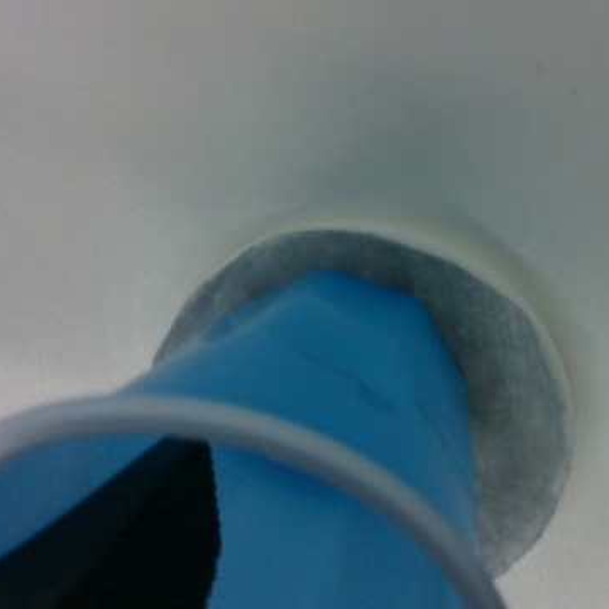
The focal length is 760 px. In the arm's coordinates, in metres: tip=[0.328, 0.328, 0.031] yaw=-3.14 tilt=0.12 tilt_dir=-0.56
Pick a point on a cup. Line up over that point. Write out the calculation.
Cup: at (339, 381)
Where the gripper would land: (459, 433)
Error right in the picture ≈ -0.022 m
Error up in the picture ≈ 0.011 m
Picture right, in the arm's axes = (cos(yaw), sin(yaw)) = (cos(-3.14), sin(-3.14)) = (-1.000, -0.002)
Picture up, in the arm's axes = (-sin(yaw), cos(yaw)) = (0.002, -1.000)
Move = error right · picture right + error up · picture up = -0.022 · (-1.000, -0.002) + 0.011 · (0.002, -1.000) = (0.022, -0.011) m
Goal = tip + move = (0.328, 0.328) + (0.022, -0.011) = (0.350, 0.317) m
Length of the move = √(0.022² + (-0.011)²) = 0.025 m
Lined up to begin with (within 0.02 m)? 0.025 ≥ 0.02, so no
